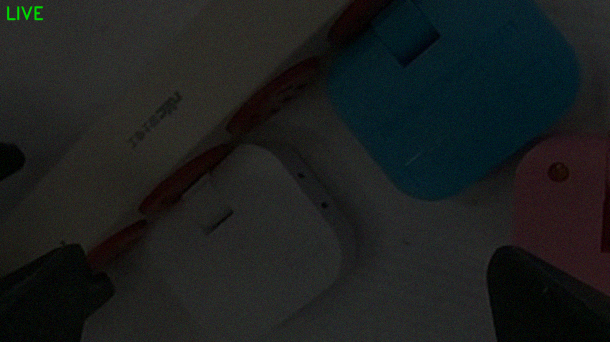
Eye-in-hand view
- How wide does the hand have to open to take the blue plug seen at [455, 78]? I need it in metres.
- 0.064 m
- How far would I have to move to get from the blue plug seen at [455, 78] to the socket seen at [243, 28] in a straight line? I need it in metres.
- 0.063 m
